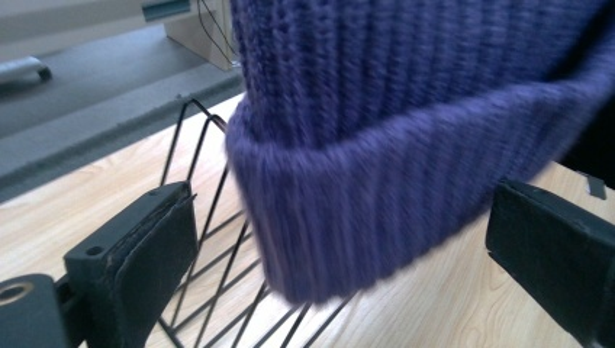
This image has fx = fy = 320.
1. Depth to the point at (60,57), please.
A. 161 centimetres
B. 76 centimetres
A.
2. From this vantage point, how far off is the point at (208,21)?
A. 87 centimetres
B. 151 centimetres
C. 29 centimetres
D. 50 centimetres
B.
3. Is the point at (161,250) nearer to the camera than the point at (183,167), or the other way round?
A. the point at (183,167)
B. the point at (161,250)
B.
